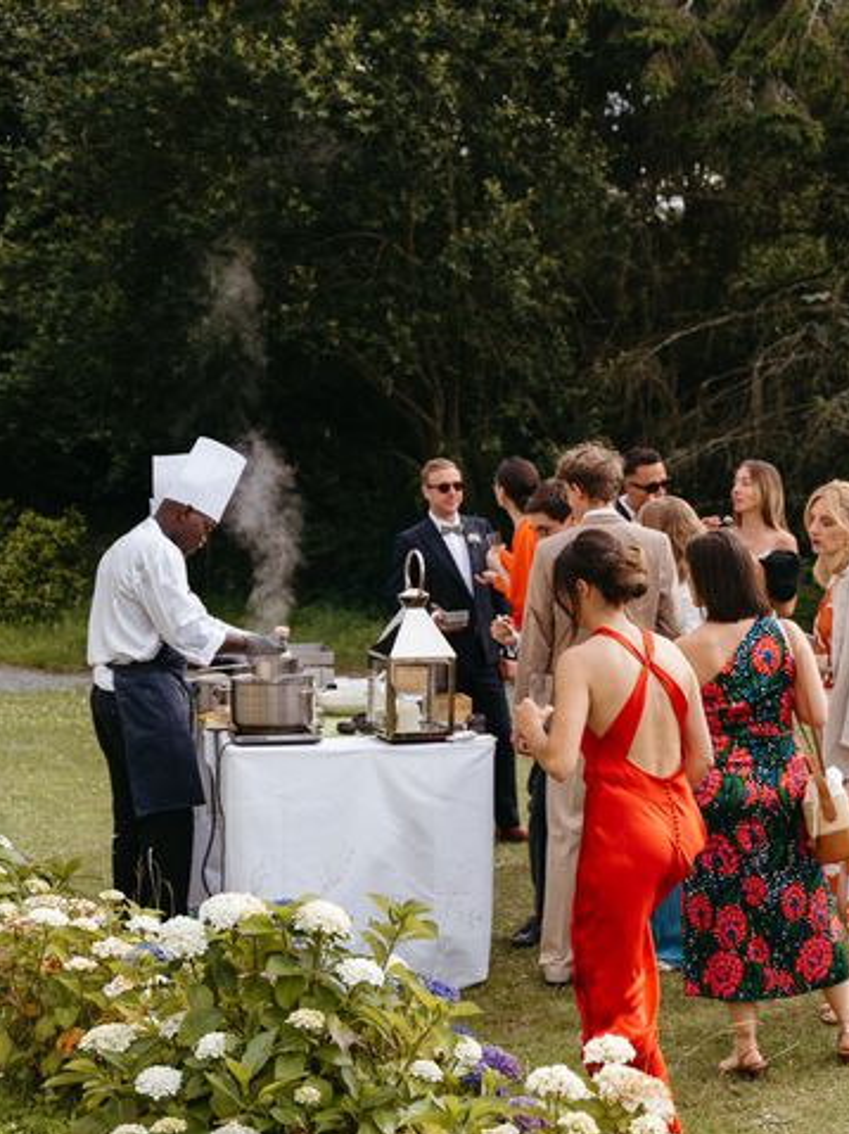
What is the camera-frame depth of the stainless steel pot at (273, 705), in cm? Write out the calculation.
Edges: (230, 705), (315, 705)
Actual size parallel to the image plane ≈ 30.0 cm
Size in pixels = 315 − 230 = 85 px
Focal length ≈ 1850 px
Distance from the camera = focal length × actual size ÷ size in pixels = 1850 × 30.0 ÷ 85 = 652.9 cm
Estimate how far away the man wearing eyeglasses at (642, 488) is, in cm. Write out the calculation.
Edges: (648, 447), (636, 520)
Actual size parallel to the image plane ≈ 34.9 cm
Size in pixels = √((648 − 636)² + (520 − 447)²) = 74 px
Distance from the camera = focal length × actual size ÷ size in pixels = 1850 × 34.9 ÷ 74 = 872.5 cm
